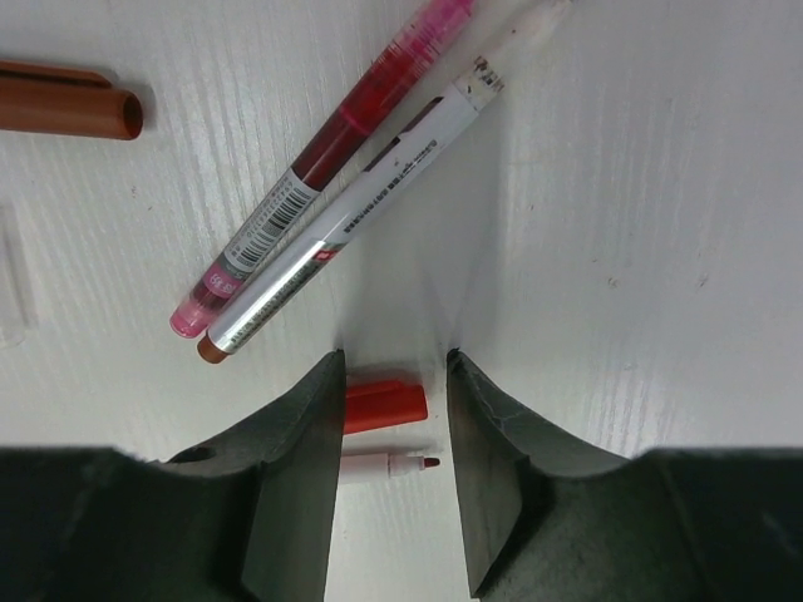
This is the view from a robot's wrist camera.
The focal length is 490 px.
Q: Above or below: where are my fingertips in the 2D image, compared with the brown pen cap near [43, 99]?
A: The fingertips appear below the brown pen cap near [43, 99] in the 2D image.
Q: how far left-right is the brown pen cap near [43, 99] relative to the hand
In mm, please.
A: From here, 78mm to the left.
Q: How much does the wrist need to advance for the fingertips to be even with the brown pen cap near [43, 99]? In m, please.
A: That'd be 0.022m.
